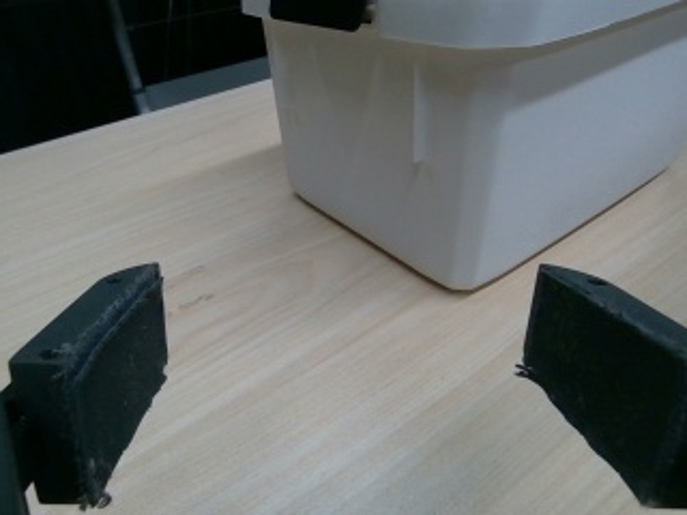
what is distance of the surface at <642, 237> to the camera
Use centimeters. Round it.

28 centimeters.

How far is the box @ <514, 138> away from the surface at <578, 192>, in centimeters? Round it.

8 centimeters.

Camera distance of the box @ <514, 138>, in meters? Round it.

0.21 meters.

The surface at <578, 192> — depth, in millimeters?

268 millimeters.

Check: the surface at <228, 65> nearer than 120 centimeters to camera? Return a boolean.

False

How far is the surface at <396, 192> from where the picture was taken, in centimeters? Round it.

24 centimeters.

